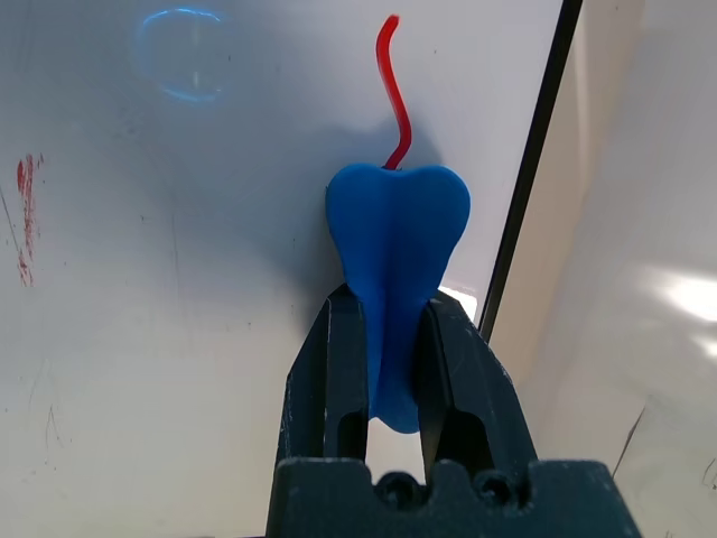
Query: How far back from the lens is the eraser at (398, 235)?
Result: Roughly 10.6 cm from the viewpoint.
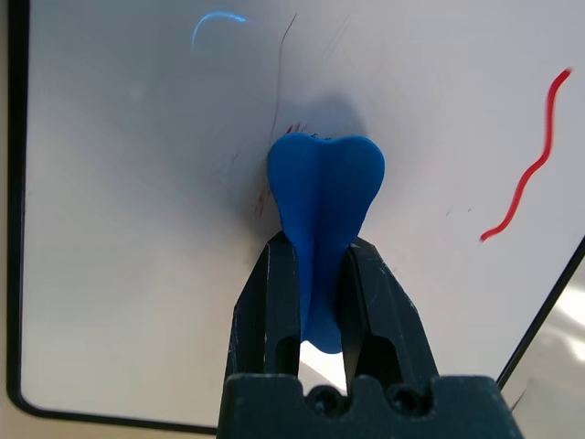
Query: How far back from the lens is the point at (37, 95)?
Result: Roughly 10.1 cm from the viewpoint.
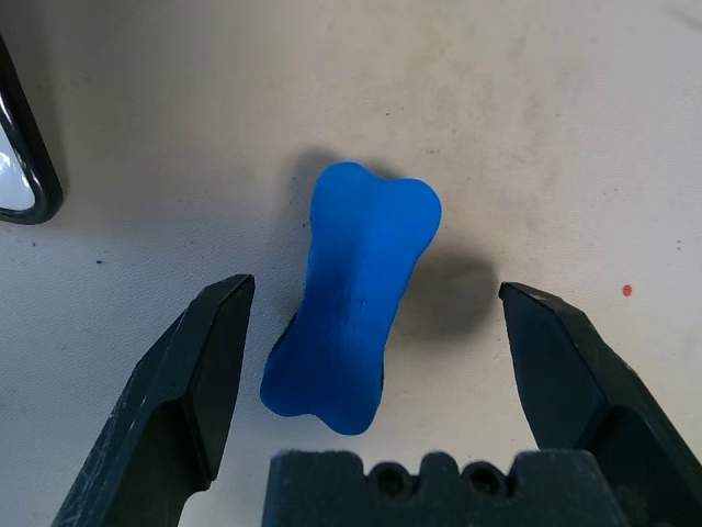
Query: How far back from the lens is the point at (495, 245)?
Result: Roughly 13.9 cm from the viewpoint.
